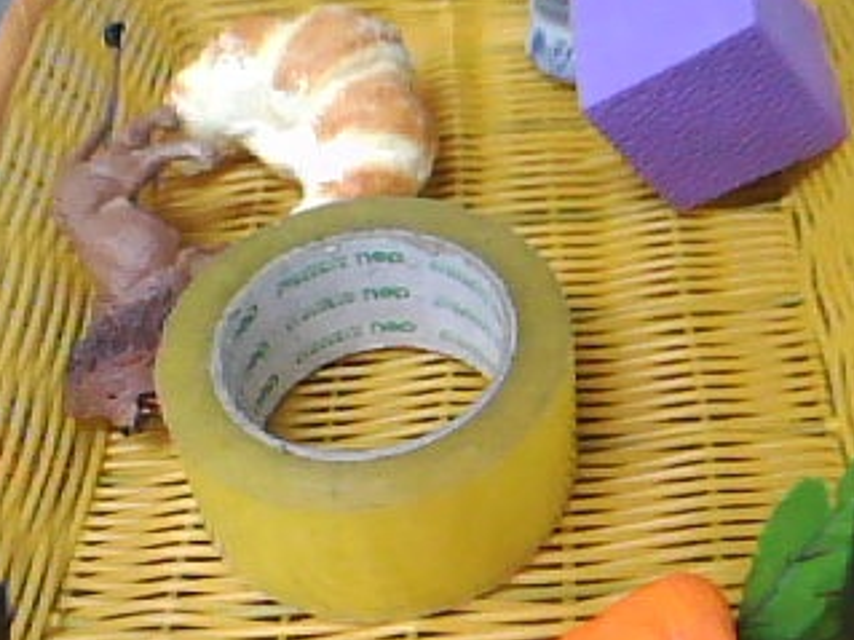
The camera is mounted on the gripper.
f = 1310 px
In this photo, of the tape at (400, 531) and the purple block at (702, 62), the one closer to the camera is the tape.
To grasp the tape at (400, 531), the gripper must open about 103 millimetres.
